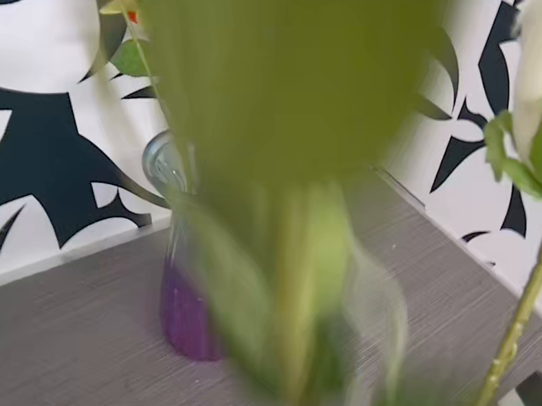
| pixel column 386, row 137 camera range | 9.1 cm |
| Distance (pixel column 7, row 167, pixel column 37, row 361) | 20.1 cm |
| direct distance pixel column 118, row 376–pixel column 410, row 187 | 56.9 cm |
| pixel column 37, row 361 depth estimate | 50.2 cm |
